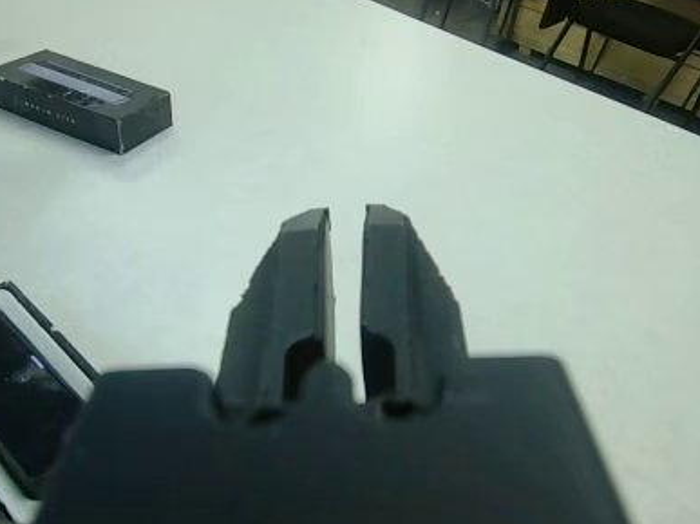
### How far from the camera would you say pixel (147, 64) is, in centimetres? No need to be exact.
46 centimetres

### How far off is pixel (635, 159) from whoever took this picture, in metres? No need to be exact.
0.45 metres

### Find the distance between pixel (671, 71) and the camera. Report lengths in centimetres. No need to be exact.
214 centimetres

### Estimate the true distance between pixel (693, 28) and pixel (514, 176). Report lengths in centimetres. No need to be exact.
212 centimetres

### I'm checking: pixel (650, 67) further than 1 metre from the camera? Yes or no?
yes

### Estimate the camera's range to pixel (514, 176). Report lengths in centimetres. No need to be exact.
40 centimetres

